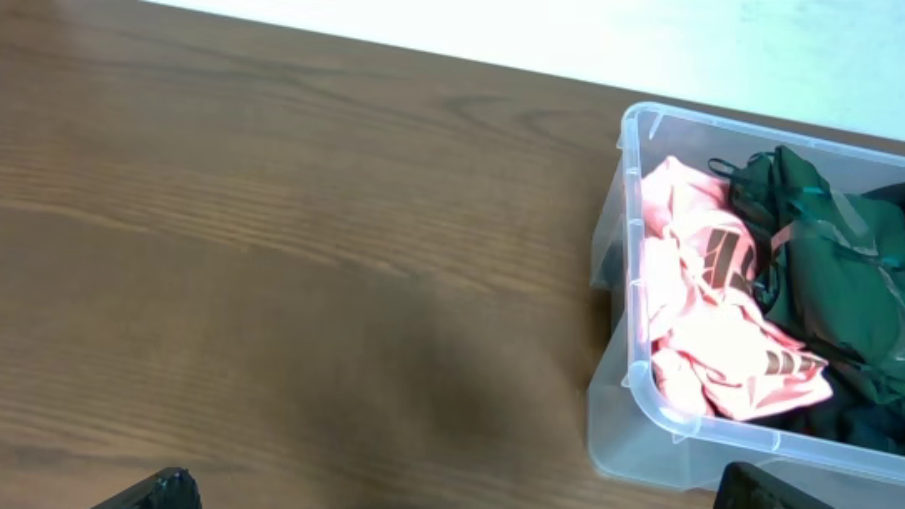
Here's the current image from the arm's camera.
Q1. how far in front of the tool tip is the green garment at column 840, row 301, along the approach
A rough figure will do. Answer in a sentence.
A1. The approach depth from the fingertips to the green garment at column 840, row 301 is about 8 inches.

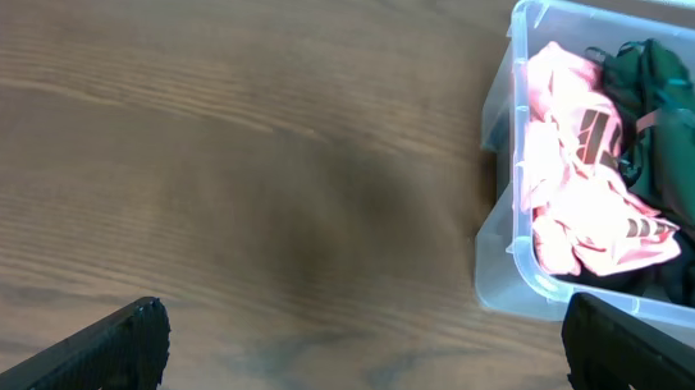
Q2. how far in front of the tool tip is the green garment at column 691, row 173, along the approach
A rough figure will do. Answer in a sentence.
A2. The approach depth from the fingertips to the green garment at column 691, row 173 is about 7 inches.

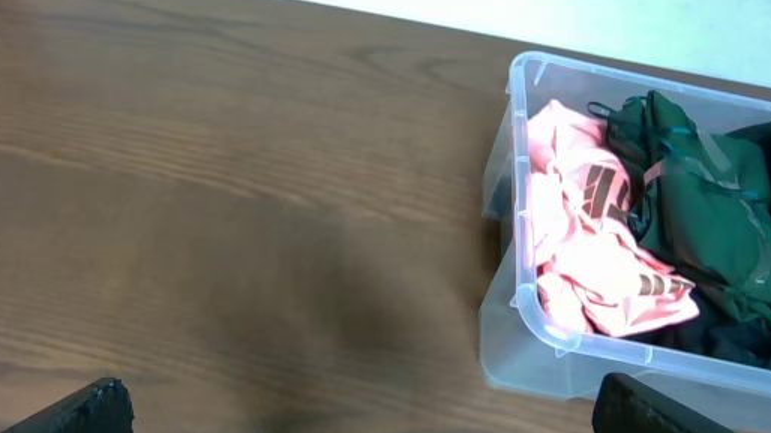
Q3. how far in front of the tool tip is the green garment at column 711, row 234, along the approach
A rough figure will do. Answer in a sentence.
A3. The approach depth from the fingertips to the green garment at column 711, row 234 is about 8 inches.

